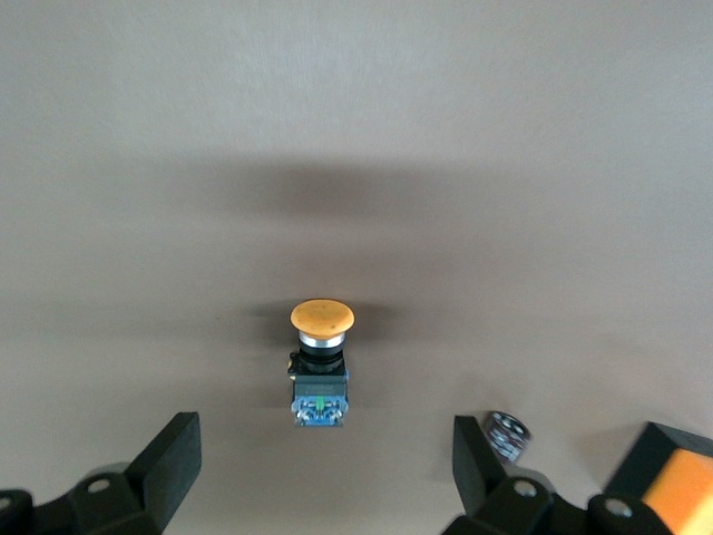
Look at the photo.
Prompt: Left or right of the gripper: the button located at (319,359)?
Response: left

